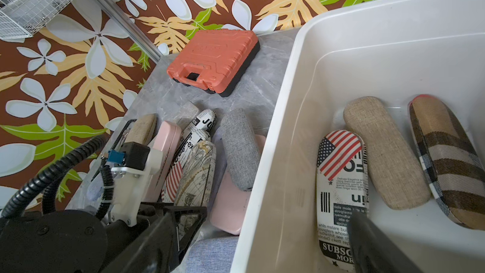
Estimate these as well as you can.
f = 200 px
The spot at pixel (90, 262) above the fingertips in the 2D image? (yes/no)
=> No
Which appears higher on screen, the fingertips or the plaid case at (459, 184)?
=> The plaid case at (459, 184)
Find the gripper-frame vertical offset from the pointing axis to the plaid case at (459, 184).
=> Down: 7.0cm
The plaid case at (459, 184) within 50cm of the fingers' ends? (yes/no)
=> Yes
